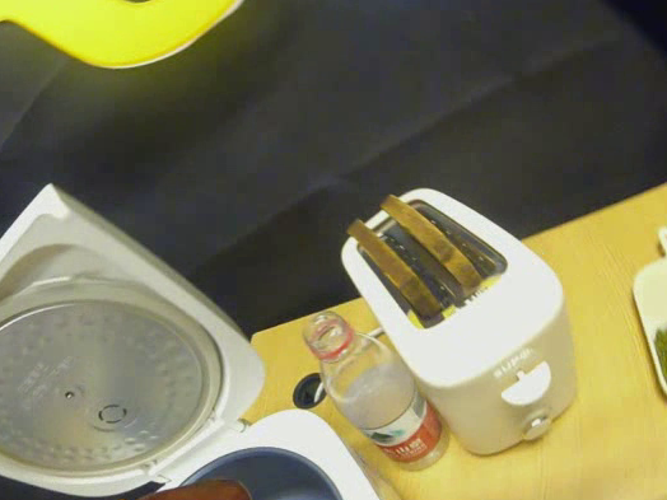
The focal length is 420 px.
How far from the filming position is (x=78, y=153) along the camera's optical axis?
44.0cm

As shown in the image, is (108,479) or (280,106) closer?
(108,479)

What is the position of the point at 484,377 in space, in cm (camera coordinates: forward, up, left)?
(24.7, -8.3, -10.7)

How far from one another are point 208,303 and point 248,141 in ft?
0.99

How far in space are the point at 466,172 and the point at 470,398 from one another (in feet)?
1.13

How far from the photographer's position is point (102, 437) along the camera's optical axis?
0.23 meters

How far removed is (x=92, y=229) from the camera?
0.586ft

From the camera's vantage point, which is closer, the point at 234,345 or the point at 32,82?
the point at 234,345

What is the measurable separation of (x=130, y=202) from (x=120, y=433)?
0.36m

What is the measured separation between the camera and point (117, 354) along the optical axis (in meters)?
0.22

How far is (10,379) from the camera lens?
18.0 cm

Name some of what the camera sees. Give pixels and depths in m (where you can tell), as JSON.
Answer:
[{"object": "white toaster", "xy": [467, 319], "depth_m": 0.273}, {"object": "water bottle", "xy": [379, 391]}]

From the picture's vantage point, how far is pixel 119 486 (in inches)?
9.85

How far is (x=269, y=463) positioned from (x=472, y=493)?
0.21 metres

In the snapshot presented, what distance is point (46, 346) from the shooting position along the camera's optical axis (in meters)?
0.19

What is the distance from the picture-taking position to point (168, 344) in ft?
0.77

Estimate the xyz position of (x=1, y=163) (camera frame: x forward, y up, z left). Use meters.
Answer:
(0.419, 0.167, 0.428)

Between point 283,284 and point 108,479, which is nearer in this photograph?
point 108,479
